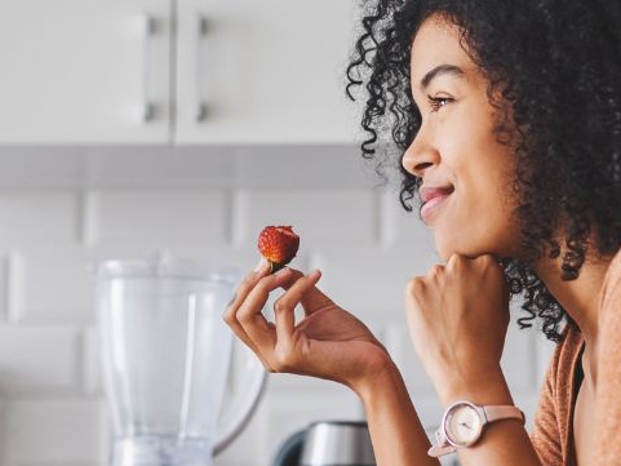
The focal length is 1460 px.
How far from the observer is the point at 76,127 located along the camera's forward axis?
214 centimetres

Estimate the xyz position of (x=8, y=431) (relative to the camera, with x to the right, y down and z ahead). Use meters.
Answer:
(-0.49, 0.32, 2.39)

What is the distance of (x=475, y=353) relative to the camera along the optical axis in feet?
3.98

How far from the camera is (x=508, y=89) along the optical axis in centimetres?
129

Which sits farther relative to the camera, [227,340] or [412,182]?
[227,340]

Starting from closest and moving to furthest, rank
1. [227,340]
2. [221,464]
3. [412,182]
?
1. [412,182]
2. [227,340]
3. [221,464]

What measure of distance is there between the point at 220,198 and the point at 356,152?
1.12 feet

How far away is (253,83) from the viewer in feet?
7.05

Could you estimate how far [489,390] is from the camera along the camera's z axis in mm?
1172

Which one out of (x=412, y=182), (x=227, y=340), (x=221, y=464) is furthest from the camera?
(x=221, y=464)

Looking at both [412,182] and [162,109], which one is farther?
[162,109]

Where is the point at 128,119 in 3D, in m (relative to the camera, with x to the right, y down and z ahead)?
(-0.27, -0.17, 2.14)

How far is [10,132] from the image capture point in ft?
6.99

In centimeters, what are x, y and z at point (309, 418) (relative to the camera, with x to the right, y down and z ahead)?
(0, 31, 242)

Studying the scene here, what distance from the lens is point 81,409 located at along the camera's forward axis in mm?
2396

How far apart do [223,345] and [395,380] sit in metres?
0.71

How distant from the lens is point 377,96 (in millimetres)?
1679

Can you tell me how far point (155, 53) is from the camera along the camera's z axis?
2155mm

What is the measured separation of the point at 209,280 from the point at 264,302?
0.64m

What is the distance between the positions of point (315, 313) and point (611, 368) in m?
0.46

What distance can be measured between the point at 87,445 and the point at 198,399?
18.4 inches

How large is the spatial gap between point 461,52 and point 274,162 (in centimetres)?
97
